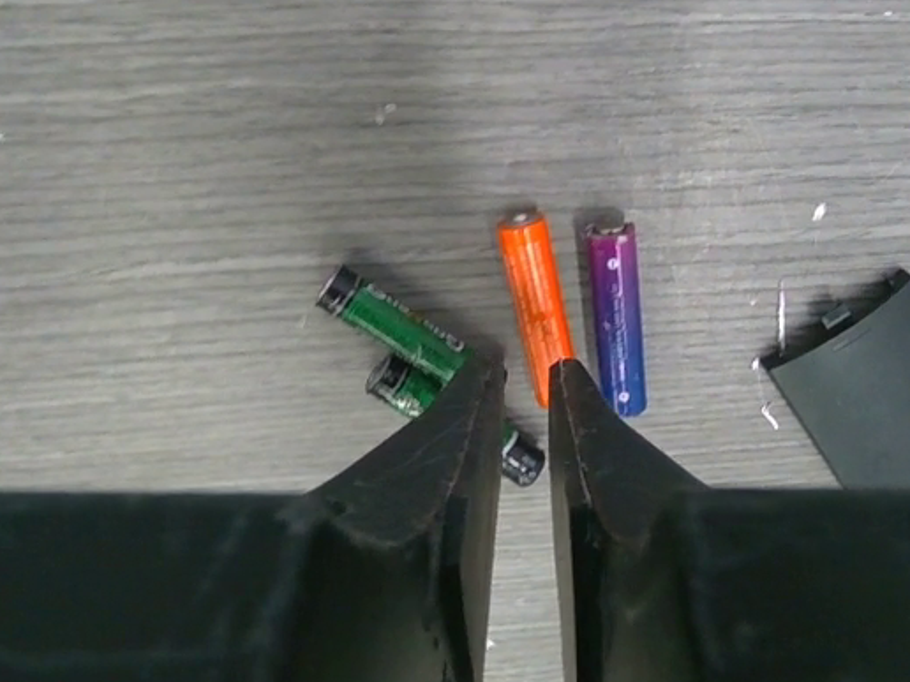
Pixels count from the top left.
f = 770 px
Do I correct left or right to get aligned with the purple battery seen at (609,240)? My answer: right.
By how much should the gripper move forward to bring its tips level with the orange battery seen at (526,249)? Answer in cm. Still 2.1 cm.
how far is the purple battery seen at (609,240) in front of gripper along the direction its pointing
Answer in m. About 0.024 m, forward only.
